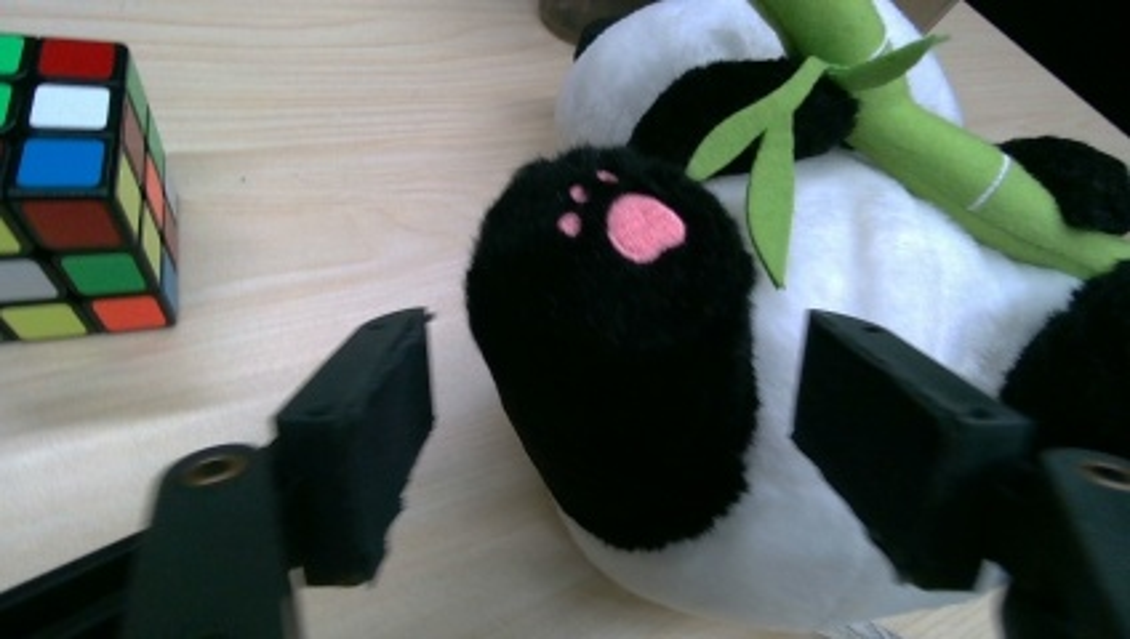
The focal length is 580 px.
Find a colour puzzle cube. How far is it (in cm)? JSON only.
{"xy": [89, 201], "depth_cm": 12.7}
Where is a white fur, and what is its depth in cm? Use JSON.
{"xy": [787, 568], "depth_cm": 12.3}
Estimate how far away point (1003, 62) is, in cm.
51.0
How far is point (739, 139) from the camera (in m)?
0.12
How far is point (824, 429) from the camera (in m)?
0.09
